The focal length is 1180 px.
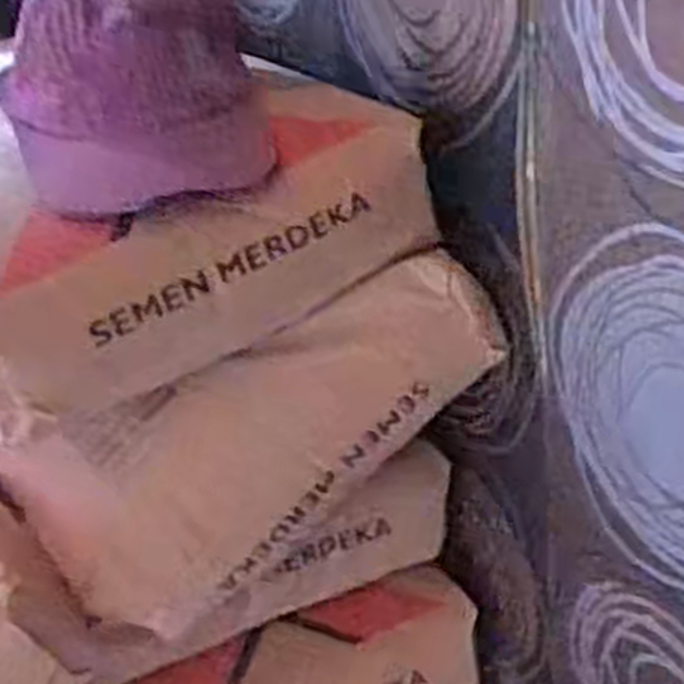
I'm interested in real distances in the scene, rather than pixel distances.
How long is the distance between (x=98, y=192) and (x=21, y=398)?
0.472ft

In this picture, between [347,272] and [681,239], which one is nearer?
[681,239]

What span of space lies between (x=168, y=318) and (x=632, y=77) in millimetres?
333

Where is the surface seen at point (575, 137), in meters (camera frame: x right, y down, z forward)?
(0.151, -0.132, 0.760)

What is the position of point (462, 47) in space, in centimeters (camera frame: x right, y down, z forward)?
(8.7, -21.1, 85.5)

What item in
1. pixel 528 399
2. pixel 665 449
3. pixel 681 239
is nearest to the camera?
pixel 681 239

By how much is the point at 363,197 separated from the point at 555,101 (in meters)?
0.155

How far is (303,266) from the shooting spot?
2.722ft

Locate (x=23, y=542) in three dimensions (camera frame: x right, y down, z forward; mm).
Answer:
(-220, 140, 834)

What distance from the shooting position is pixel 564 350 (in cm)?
85.9

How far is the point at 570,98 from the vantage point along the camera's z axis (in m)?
0.757

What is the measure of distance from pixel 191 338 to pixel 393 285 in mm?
157

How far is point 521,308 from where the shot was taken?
0.891m

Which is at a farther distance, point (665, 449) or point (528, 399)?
point (528, 399)

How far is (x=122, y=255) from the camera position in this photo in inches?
30.32

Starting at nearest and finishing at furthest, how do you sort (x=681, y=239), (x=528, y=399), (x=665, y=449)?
1. (x=681, y=239)
2. (x=665, y=449)
3. (x=528, y=399)

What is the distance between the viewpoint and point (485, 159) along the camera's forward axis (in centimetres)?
86.5

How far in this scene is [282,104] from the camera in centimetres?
81.5

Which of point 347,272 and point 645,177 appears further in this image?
point 347,272

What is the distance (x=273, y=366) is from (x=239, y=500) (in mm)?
107

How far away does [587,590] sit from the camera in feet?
3.106

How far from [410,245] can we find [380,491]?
246mm

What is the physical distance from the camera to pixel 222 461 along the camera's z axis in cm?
85.5
